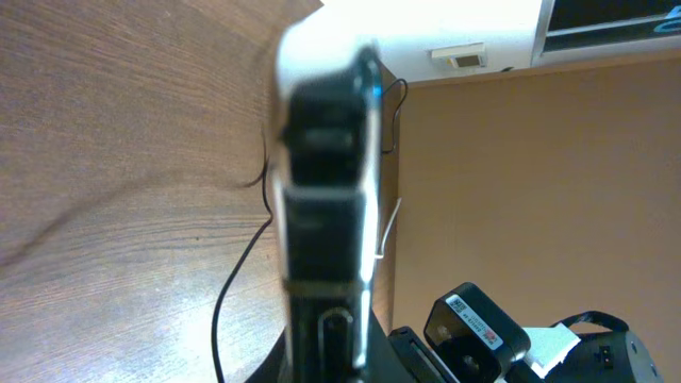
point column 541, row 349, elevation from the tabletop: 33.9 cm
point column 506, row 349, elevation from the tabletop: 32.4 cm
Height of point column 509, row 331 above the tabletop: 32.4 cm
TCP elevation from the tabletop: 28.1 cm
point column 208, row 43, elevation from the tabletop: 0.0 cm
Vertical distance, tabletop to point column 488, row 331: 31.5 cm
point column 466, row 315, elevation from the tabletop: 30.5 cm
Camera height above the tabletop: 32.3 cm
